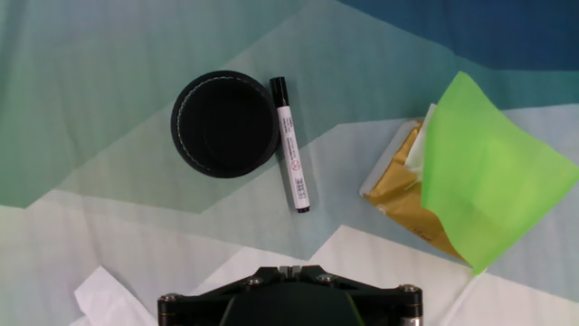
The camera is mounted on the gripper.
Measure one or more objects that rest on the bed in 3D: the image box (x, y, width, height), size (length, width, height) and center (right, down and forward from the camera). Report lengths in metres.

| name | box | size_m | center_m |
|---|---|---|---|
| black leather cup | [171, 71, 109, 106] | [0.087, 0.086, 0.094] | [-0.053, -0.033, 0.390] |

